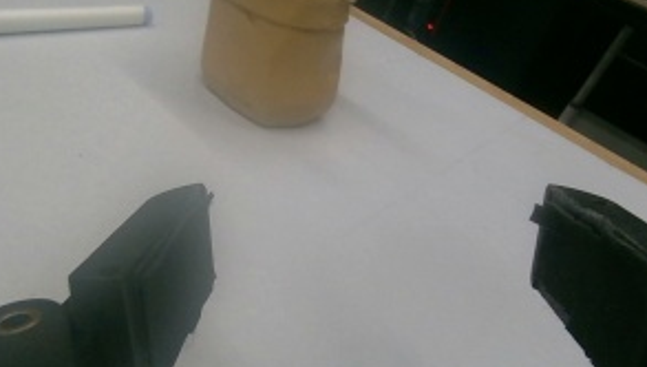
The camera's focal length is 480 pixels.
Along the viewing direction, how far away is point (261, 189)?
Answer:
approximately 9.1 in
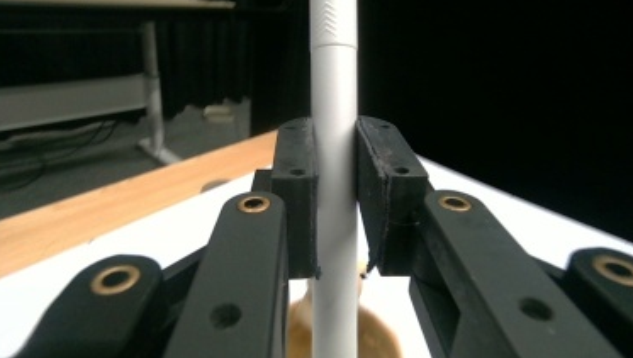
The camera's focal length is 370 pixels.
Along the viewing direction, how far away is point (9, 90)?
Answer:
approximately 49.3 in
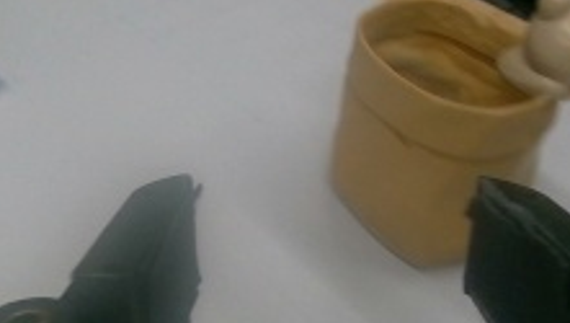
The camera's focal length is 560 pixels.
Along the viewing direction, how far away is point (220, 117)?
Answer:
approximately 11.1 in
